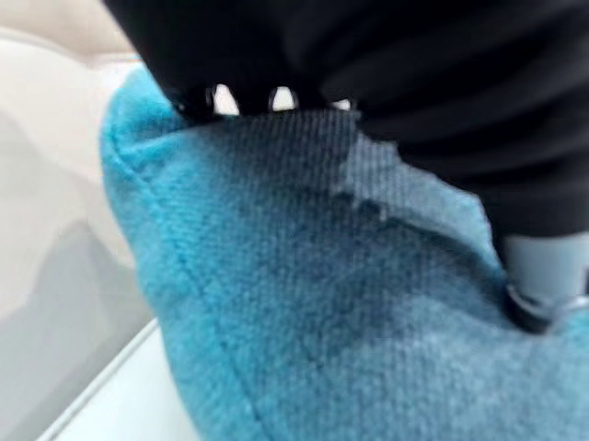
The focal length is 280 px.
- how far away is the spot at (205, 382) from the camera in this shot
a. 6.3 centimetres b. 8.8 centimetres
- b. 8.8 centimetres
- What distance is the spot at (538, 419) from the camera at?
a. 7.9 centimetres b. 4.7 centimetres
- a. 7.9 centimetres
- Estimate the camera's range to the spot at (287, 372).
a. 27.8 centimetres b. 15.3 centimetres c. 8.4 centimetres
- c. 8.4 centimetres
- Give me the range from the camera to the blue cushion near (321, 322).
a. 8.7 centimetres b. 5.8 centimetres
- a. 8.7 centimetres
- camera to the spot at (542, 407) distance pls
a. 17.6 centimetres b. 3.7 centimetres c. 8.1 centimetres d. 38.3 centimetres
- c. 8.1 centimetres
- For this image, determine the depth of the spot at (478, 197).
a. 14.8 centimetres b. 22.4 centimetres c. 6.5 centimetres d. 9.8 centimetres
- c. 6.5 centimetres
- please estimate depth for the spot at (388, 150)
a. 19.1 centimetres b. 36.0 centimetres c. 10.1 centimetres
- c. 10.1 centimetres
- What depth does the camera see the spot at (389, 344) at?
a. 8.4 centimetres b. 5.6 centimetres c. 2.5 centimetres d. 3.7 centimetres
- a. 8.4 centimetres
